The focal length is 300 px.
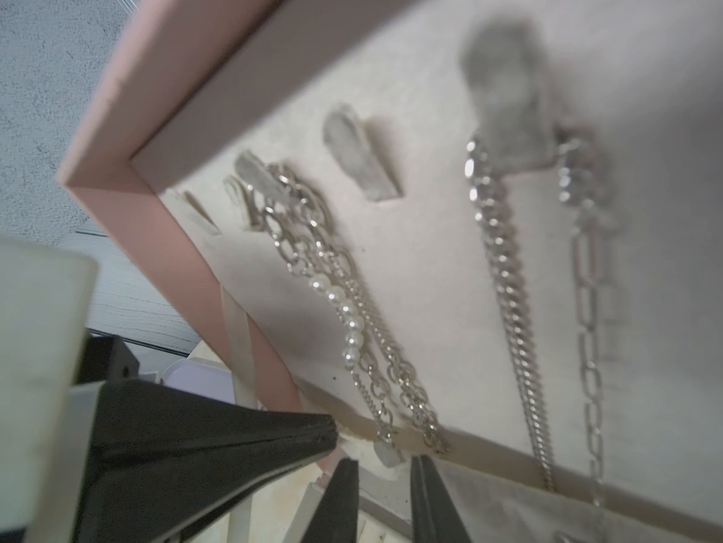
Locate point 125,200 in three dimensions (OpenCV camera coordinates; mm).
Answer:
(-81, -23, 113)

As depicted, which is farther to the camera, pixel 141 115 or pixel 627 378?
pixel 141 115

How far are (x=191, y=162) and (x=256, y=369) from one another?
8.7 centimetres

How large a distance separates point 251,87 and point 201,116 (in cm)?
2.1

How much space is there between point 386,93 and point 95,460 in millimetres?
107

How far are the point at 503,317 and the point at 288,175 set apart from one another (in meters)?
0.061

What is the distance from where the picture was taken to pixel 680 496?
0.217 ft

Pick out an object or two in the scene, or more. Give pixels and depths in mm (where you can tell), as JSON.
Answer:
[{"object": "curb chain", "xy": [507, 291]}, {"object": "long-link chain", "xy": [585, 319]}, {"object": "free hook", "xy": [361, 156], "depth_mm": 63}, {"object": "jewelry chain", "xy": [347, 310]}]

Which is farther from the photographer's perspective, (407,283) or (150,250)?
(150,250)

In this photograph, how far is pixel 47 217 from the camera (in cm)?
46.5

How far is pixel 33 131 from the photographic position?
45.7cm

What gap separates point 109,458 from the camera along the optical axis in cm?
8.2

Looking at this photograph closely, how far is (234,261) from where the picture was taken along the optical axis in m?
0.117

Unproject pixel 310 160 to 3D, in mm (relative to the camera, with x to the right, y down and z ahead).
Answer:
(-12, -24, 72)

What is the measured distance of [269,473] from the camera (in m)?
0.100

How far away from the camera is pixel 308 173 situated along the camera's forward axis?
0.075 m

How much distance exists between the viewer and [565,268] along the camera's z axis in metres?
0.053

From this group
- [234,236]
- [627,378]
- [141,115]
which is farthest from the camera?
[234,236]
